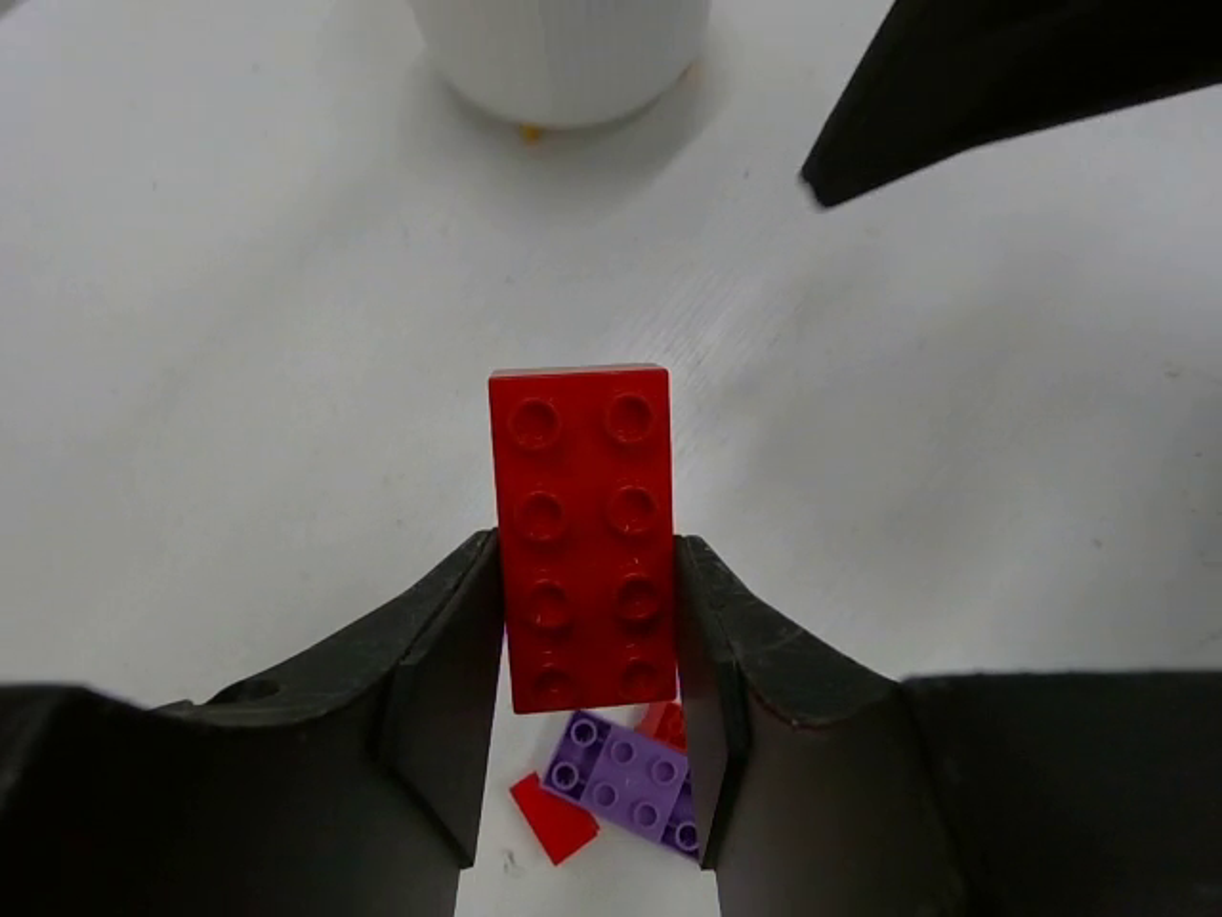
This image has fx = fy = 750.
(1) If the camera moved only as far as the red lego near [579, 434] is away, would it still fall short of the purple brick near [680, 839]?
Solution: Yes.
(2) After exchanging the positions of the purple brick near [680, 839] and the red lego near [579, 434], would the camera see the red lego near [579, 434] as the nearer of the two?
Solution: No.
